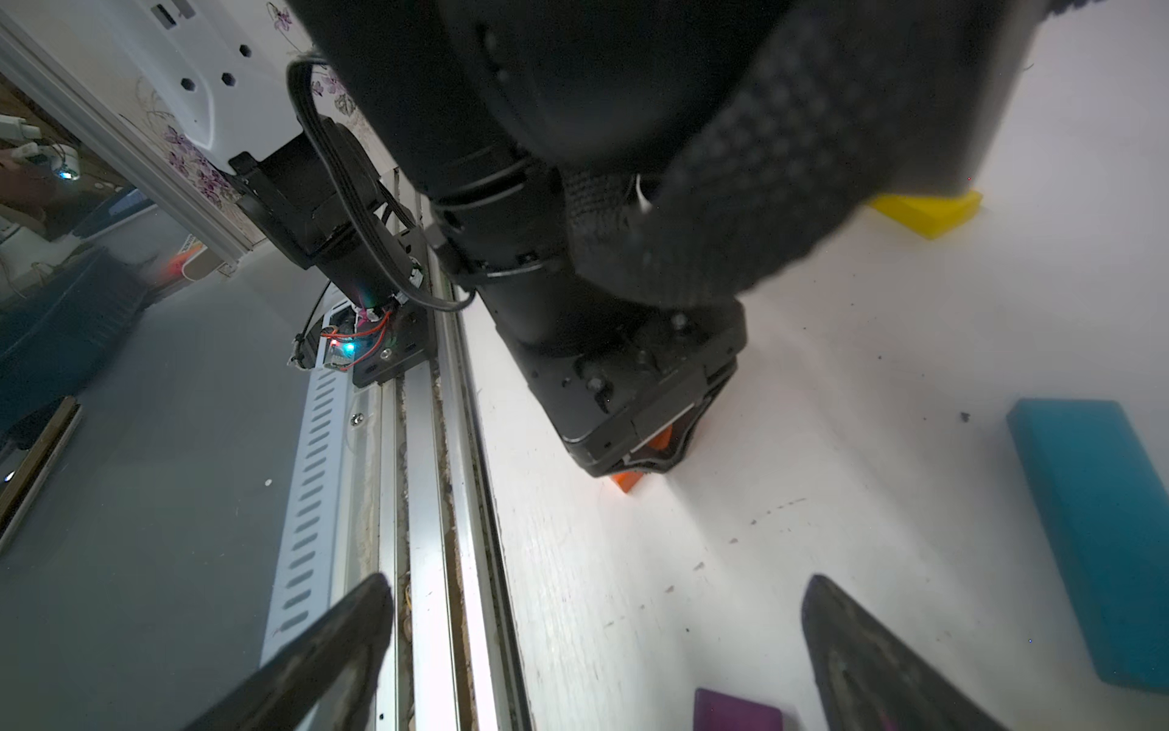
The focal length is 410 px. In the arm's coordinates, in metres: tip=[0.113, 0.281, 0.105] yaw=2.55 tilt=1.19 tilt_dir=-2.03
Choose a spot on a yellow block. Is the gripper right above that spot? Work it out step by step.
Yellow block: pixel (923, 214)
Going straight down, the gripper lands at: (663, 657)
Offset right in the picture ≈ 0.177 m
Offset up in the picture ≈ 0.195 m
Picture right, in the arm's axes = (cos(yaw), sin(yaw)) = (cos(2.55), sin(2.55)) = (-0.830, 0.558)
Picture up, in the arm's axes = (-sin(yaw), cos(yaw)) = (-0.558, -0.830)
Move = offset right × picture right + offset up × picture up = 0.177 × (-0.830, 0.558) + 0.195 × (-0.558, -0.830) = (-0.256, -0.063) m
New position = tip + move = (0.113, 0.281) + (-0.256, -0.063) = (-0.143, 0.218) m
Distance to move = √((-0.256)² + (-0.063)²) = 0.264 m
Lined up (within 0.02 m)? 0.264 ≥ 0.02, so no
